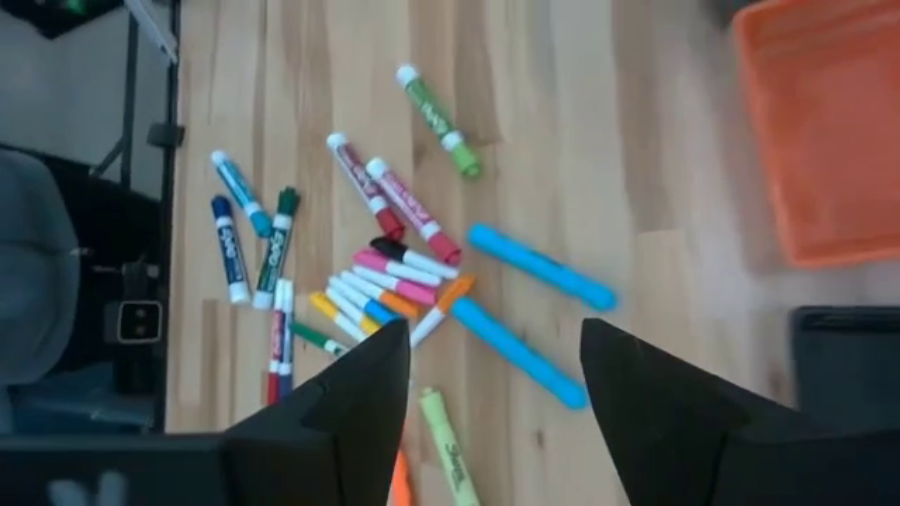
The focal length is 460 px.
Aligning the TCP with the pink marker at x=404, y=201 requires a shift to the left.
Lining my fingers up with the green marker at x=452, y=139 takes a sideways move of 11mm to the left.
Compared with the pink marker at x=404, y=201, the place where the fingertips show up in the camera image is lower.
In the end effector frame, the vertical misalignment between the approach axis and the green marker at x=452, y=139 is 12mm up.
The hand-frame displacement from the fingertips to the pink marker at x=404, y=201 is 51mm to the left, 39mm down and 284mm forward.
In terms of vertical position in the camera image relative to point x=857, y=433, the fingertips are further up.
